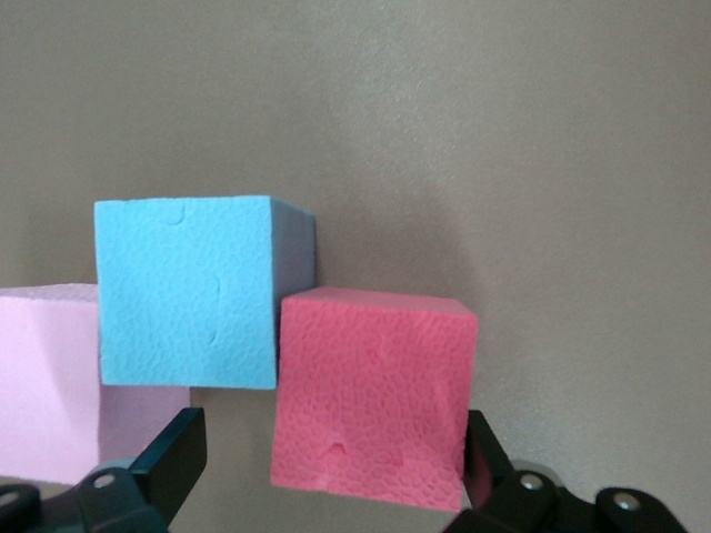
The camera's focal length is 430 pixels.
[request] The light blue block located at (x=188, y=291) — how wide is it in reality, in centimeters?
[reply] about 6.4 cm
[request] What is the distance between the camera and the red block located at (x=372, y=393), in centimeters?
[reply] about 13.1 cm
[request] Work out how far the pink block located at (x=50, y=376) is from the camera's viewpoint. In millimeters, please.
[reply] about 144 mm
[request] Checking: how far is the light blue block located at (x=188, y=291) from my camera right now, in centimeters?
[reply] about 13.4 cm
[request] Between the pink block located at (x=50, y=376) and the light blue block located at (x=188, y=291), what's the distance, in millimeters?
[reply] about 59 mm
